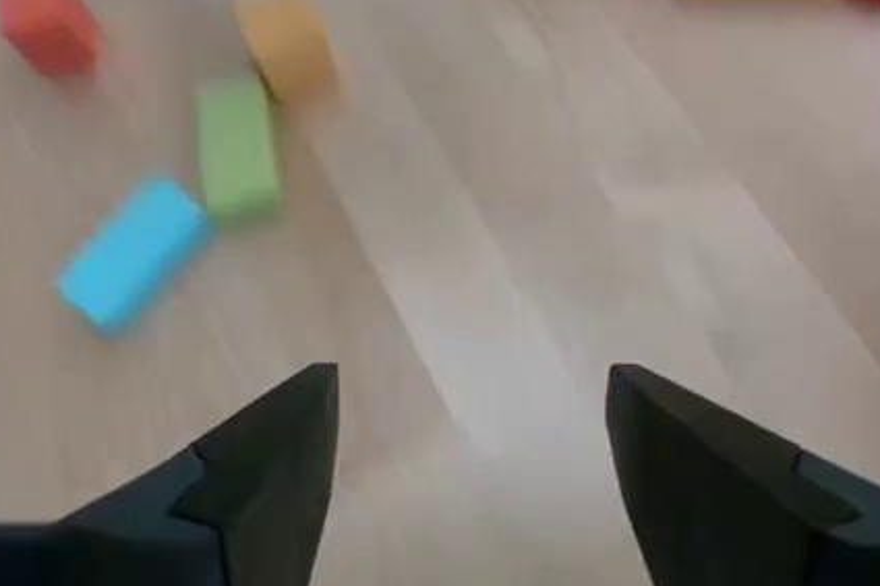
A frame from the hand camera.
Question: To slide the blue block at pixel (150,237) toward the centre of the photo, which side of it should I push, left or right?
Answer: left

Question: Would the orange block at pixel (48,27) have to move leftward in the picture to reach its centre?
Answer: no

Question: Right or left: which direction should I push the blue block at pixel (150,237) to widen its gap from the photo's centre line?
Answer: left

